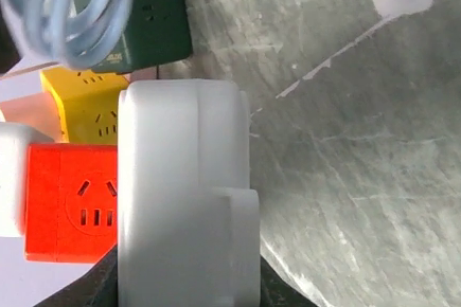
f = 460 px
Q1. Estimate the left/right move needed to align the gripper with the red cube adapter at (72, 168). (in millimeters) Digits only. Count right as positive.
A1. -64

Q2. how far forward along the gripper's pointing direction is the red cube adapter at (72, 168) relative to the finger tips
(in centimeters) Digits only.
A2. 7.3

